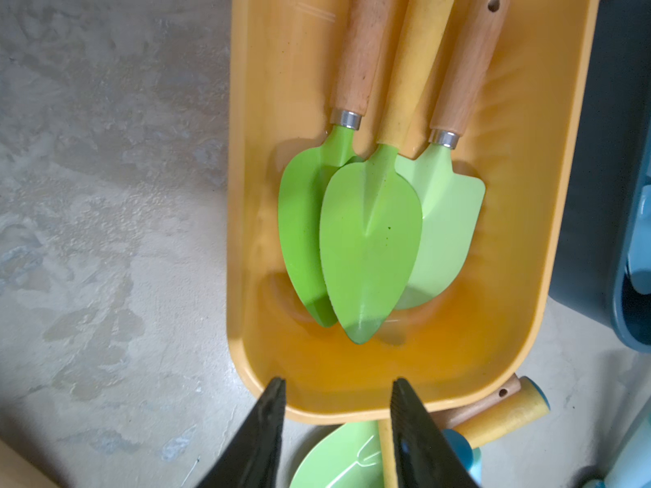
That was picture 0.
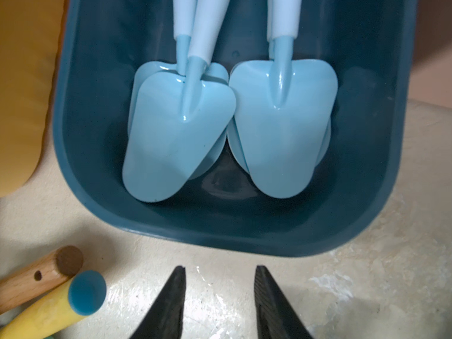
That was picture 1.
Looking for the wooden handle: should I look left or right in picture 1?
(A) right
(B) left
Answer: B
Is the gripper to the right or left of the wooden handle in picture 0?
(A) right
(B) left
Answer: B
